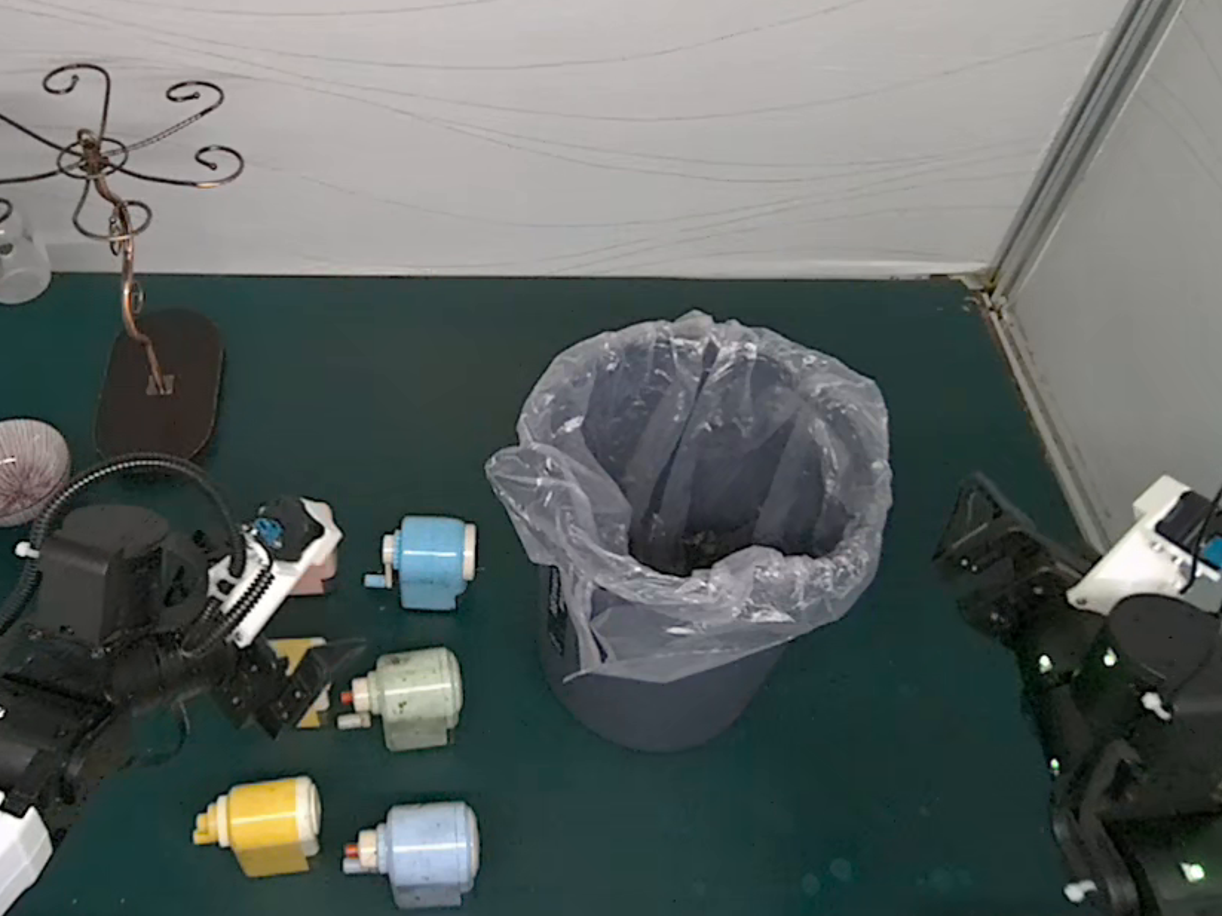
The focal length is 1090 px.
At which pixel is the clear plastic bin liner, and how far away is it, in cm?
(694, 484), 87.8 cm
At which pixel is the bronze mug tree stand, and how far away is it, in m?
(159, 382), 1.114 m
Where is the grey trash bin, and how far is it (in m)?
(682, 708), 0.898 m
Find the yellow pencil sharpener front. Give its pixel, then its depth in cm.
(272, 827), 78.1 cm
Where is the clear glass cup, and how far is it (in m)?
(8, 260), 1.019 m
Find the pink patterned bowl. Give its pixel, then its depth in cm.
(0, 459), 104.3 cm
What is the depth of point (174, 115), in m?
0.924
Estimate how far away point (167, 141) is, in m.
0.903
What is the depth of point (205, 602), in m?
0.647
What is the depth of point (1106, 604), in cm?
63.8
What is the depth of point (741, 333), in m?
0.810
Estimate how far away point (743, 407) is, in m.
0.812
